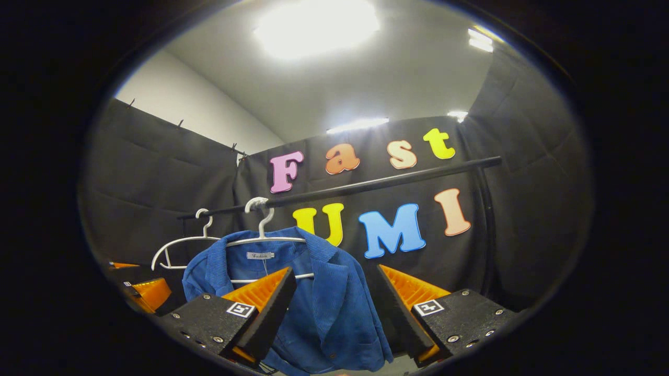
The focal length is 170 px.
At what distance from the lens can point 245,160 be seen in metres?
1.264

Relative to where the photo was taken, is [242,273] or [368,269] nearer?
[242,273]

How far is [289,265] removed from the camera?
12.31 inches

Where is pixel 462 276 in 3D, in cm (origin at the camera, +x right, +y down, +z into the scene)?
(71.5, 54.4, 61.6)

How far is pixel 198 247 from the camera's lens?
70.3 cm

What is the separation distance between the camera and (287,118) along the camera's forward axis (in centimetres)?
262.8

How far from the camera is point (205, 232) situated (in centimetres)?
35.9

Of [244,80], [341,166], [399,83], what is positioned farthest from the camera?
[399,83]

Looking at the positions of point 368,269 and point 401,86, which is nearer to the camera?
point 368,269

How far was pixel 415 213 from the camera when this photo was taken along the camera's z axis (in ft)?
2.792

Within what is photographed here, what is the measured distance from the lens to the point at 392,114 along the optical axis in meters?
2.696

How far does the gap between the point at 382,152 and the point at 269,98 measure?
7.090ft

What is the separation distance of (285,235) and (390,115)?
3143 mm

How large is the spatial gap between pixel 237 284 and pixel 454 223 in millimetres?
986

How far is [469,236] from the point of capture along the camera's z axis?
0.679m

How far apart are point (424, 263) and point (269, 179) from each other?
3.851 feet

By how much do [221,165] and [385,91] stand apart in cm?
256.4

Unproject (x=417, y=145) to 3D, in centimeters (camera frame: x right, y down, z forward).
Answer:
(54.3, -34.7, 98.3)

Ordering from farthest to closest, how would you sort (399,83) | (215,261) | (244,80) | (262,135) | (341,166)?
1. (262,135)
2. (399,83)
3. (244,80)
4. (341,166)
5. (215,261)

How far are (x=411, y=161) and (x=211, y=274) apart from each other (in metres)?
1.104

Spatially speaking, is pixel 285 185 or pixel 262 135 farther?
pixel 262 135

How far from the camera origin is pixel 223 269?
0.690 feet

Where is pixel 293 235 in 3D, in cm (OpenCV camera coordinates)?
(-8.8, 10.4, 33.4)
